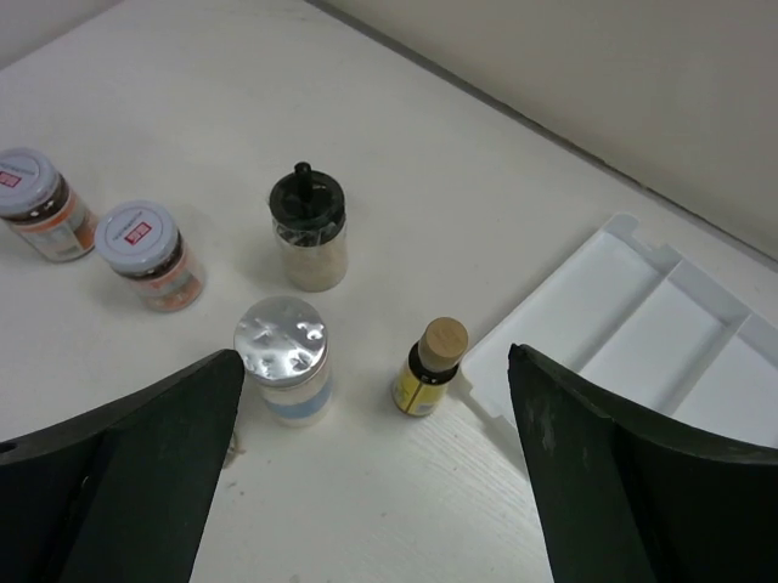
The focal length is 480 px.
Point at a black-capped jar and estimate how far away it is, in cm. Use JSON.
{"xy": [308, 228], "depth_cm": 38.0}
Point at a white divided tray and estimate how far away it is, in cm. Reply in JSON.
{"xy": [644, 328], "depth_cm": 48.4}
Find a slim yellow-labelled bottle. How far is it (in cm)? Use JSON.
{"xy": [432, 364], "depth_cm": 31.7}
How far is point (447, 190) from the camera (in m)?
0.542
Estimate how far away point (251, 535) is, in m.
0.379
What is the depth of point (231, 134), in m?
0.551
